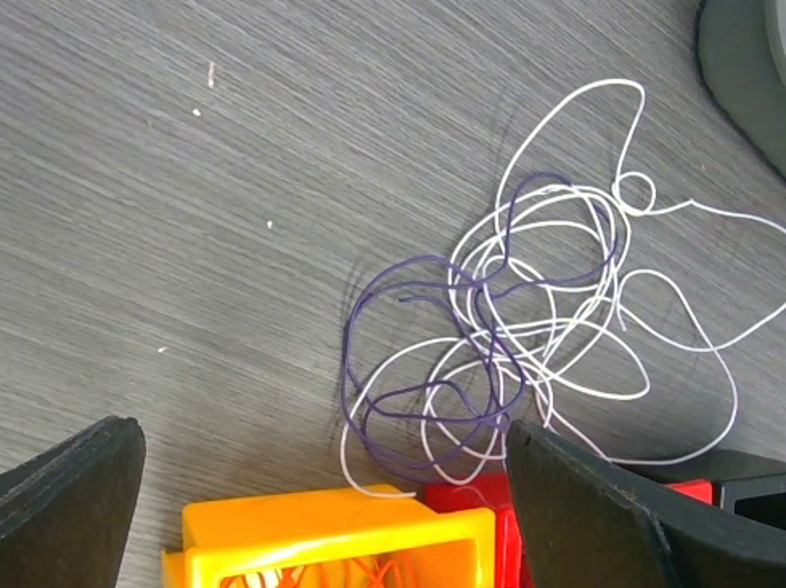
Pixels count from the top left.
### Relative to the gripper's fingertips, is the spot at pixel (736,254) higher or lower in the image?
higher

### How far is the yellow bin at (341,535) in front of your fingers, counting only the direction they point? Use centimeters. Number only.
1.2

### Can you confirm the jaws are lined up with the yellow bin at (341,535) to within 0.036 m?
no

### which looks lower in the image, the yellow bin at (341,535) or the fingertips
the yellow bin at (341,535)

